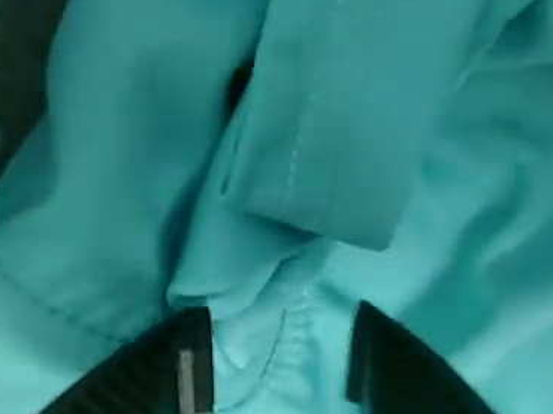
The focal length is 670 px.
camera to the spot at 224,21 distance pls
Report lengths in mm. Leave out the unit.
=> 115
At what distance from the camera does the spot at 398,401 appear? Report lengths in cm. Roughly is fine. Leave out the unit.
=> 10
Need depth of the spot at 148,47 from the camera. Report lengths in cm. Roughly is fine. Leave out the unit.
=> 11
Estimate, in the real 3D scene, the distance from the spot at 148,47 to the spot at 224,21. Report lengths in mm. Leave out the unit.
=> 14
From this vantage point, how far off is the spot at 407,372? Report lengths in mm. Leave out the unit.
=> 110
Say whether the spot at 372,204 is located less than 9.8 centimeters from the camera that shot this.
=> No.
